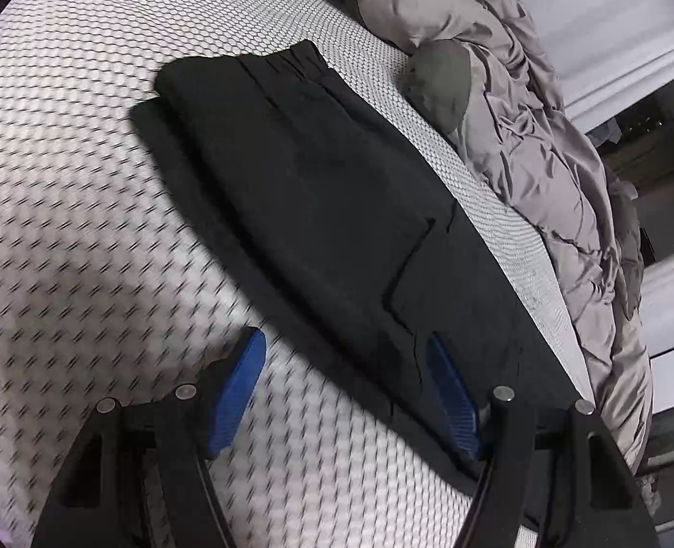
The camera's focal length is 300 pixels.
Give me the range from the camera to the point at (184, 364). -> Its depth is about 104 mm.
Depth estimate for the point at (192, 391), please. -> Somewhere near 74 mm.
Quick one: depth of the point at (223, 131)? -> 137 mm from the camera.
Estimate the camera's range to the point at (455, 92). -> Roughly 364 mm.
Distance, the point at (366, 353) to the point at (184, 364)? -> It comes to 90 mm.
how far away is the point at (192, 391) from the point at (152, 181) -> About 99 mm apart.
